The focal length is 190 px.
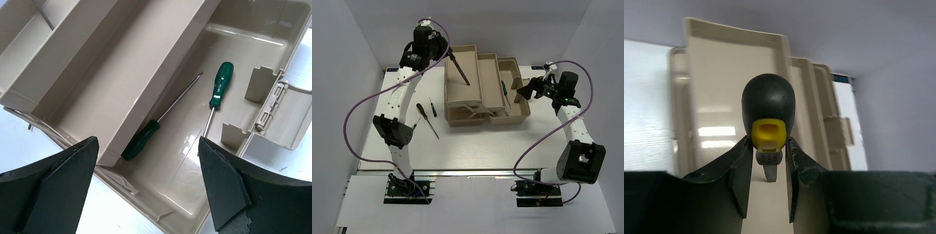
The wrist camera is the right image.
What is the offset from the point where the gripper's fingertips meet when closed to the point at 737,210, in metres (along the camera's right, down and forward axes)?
(-0.012, 0.024, -0.065)

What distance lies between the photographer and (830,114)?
57.1 cm

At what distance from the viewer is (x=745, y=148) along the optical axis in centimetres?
11.4

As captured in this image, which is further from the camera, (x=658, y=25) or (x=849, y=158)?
(x=849, y=158)

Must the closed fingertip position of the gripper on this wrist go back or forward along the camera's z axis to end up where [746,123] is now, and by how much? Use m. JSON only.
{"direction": "back", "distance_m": 0.028}

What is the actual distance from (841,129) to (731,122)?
0.373m

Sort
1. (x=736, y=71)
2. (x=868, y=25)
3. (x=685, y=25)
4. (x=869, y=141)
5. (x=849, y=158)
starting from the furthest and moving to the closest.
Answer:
(x=869, y=141) > (x=849, y=158) > (x=868, y=25) > (x=736, y=71) > (x=685, y=25)

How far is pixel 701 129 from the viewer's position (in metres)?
0.272

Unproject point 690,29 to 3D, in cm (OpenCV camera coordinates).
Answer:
(-12.4, -12.9, 27.5)

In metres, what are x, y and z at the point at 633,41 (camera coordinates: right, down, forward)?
(-0.324, -0.174, 0.428)

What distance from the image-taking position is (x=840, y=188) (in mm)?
33

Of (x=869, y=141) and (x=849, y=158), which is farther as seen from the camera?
(x=869, y=141)

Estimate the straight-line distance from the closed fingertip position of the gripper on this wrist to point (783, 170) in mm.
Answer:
202

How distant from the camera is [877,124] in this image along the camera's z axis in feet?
2.542

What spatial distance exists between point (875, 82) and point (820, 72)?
12.69 inches

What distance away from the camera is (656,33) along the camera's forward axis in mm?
420

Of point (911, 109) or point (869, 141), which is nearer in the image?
point (911, 109)

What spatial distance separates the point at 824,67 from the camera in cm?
59.0

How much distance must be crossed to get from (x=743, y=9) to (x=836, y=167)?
1.609 feet

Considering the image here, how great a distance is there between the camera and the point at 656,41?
1.467 feet

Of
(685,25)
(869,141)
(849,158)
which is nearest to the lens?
(685,25)

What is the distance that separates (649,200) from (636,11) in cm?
45.9

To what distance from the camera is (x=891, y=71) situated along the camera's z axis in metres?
0.728

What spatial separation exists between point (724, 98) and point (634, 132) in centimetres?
24.2

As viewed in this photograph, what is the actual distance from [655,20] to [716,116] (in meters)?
0.268

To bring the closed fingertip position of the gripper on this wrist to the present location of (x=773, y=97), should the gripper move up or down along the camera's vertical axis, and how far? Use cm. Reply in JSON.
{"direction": "up", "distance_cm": 2.9}

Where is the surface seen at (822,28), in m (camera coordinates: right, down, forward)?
(0.115, -0.223, 0.473)
